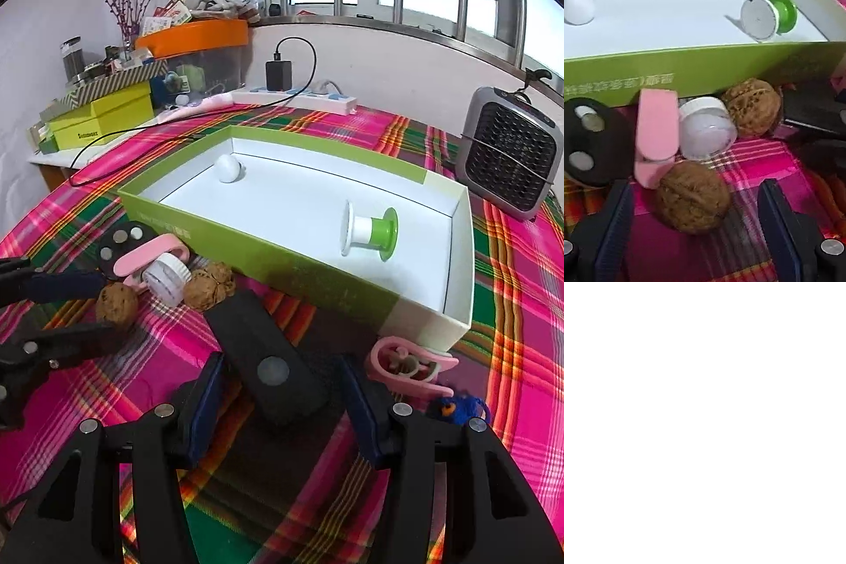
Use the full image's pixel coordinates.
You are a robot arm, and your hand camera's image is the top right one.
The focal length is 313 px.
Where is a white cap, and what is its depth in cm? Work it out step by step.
Position in the image: (706, 128)
Edge pixels: (708, 96), (708, 160)
Apparent size = 160 - 96 = 64 px
Actual size ≈ 3.0 cm
Depth = focal length × actual size / apparent size = 313 × 3.0 / 64 = 14.7 cm
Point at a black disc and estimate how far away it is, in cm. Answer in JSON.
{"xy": [584, 141], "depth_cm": 12.3}
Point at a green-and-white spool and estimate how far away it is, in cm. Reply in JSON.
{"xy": [769, 17], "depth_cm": 21.5}
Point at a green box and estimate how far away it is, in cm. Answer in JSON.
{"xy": [674, 66], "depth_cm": 15.3}
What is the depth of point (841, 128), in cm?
15.5
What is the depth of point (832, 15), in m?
0.241
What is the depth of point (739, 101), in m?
0.156
